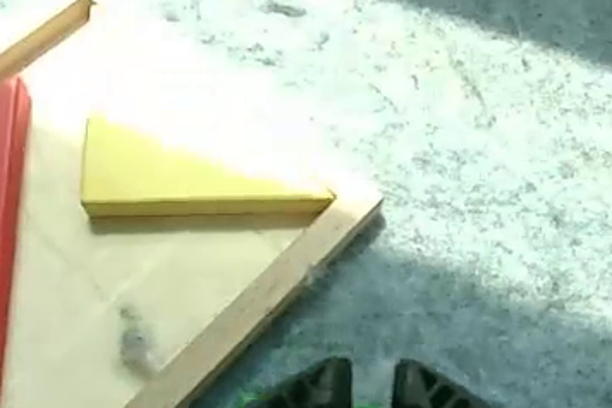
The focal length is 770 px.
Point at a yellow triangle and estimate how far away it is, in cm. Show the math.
Pixel: (138, 174)
Opposite edges: (83, 166), (287, 166)
Apparent span = 287 - 83 = 204 px
Real span ≈ 5.6 cm
Distance from the camera = focal length × real span / apparent span = 770 × 5.6 / 204 = 21.1 cm
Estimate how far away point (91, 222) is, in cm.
21.4
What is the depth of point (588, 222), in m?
0.23
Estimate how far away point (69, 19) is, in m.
0.24
